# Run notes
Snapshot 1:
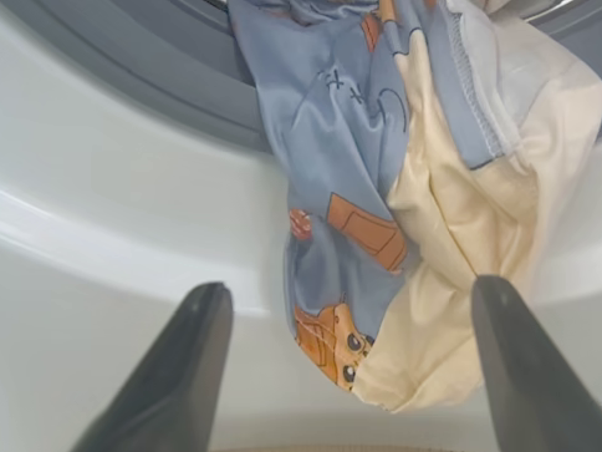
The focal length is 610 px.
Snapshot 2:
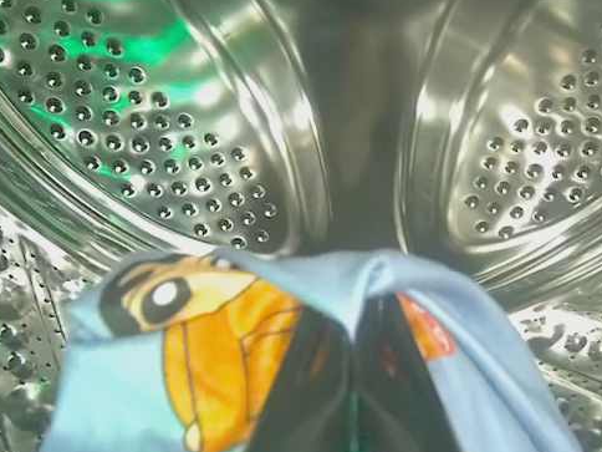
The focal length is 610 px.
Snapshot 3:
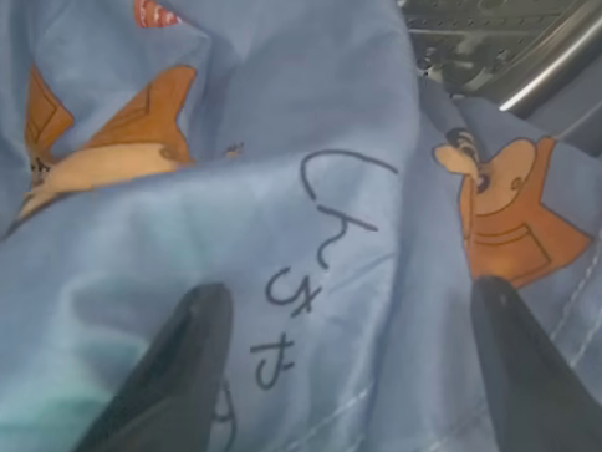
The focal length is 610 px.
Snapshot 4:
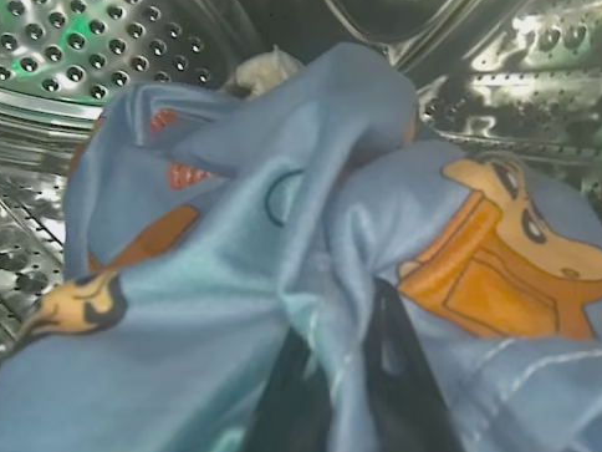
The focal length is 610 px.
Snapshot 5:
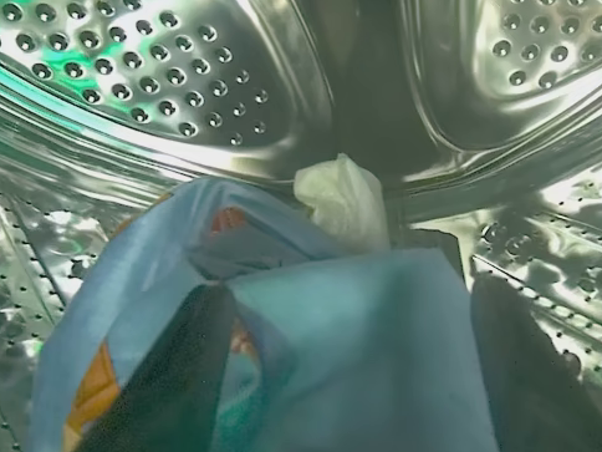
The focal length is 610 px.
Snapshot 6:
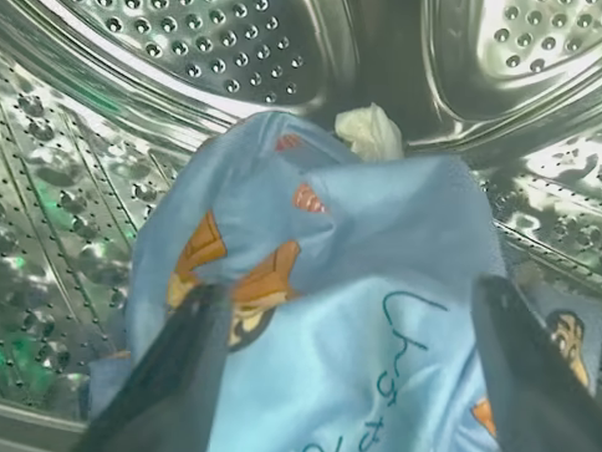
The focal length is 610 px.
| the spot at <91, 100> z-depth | 37.8 centimetres |
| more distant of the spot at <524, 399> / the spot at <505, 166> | The spot at <505, 166> |
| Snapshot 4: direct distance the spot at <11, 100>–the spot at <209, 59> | 11.6 centimetres |
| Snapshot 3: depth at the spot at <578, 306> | 10.5 centimetres |
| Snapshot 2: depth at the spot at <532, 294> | 37.2 centimetres |
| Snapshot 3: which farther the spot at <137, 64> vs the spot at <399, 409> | The spot at <137, 64> |
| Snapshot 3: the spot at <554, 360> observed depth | 7.7 centimetres |
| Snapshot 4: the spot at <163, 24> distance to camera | 35.8 centimetres |
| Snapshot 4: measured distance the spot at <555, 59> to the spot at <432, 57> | 8.0 centimetres |
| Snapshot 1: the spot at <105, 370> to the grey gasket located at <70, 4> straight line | 18.6 centimetres |
